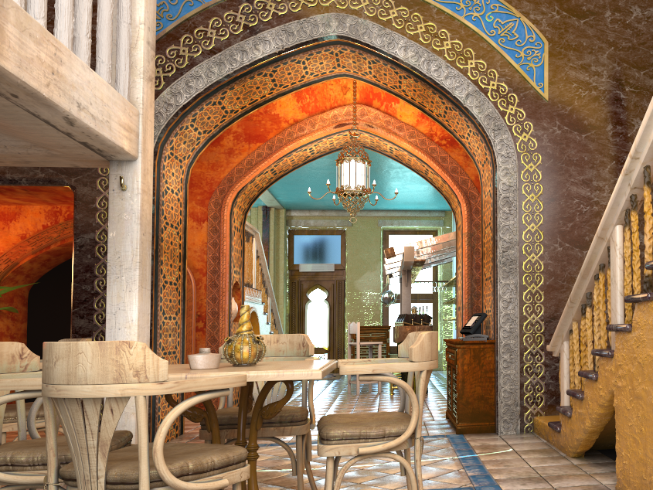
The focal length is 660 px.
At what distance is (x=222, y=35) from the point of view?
773cm

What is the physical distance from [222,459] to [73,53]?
2.68 meters

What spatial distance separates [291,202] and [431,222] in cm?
377

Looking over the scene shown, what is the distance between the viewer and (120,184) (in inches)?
210

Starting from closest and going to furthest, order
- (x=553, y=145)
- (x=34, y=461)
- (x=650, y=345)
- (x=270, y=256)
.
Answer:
1. (x=34, y=461)
2. (x=650, y=345)
3. (x=553, y=145)
4. (x=270, y=256)

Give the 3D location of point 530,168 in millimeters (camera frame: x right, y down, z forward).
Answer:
(2253, -892, 7247)

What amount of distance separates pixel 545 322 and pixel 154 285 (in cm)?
418

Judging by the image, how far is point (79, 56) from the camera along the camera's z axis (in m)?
4.66

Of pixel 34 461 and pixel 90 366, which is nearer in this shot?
pixel 90 366

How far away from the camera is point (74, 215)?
25.0 ft

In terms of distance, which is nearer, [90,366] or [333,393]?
[90,366]

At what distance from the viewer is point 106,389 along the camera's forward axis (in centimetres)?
275

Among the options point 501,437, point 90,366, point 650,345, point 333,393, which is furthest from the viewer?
point 333,393

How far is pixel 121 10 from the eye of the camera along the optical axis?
209 inches

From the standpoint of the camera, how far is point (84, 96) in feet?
14.9

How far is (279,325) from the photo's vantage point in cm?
1560

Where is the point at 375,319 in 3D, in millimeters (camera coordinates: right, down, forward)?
(1325, 2021, 18089)

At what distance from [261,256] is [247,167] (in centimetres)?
321

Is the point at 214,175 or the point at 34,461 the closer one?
the point at 34,461

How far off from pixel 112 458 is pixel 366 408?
23.5 feet

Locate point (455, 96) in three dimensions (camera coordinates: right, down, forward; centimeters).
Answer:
(140, -167, 742)

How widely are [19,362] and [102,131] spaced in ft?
5.22

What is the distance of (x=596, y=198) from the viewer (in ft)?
23.4
